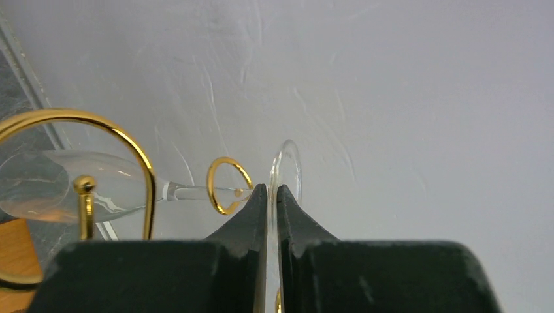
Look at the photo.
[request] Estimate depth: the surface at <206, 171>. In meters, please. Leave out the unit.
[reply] 0.375
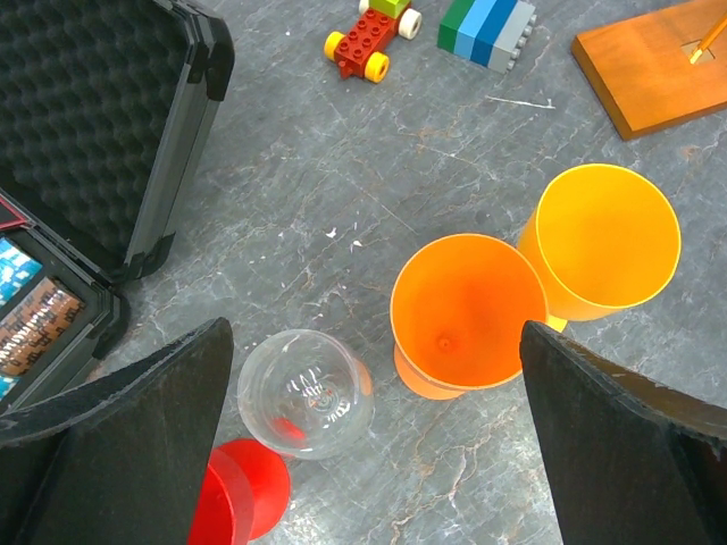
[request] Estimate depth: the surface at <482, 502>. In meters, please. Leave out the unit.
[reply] 0.375
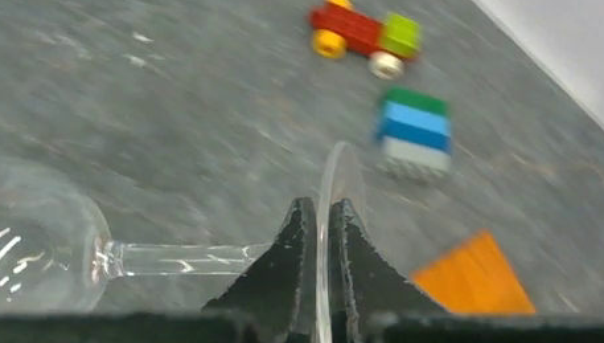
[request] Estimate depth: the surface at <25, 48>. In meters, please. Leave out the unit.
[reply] 0.477
